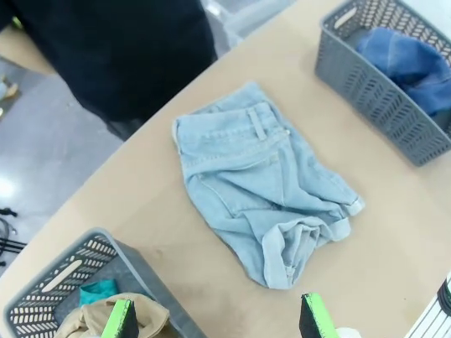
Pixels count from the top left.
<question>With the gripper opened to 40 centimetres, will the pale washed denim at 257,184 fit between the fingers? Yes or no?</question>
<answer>Yes</answer>
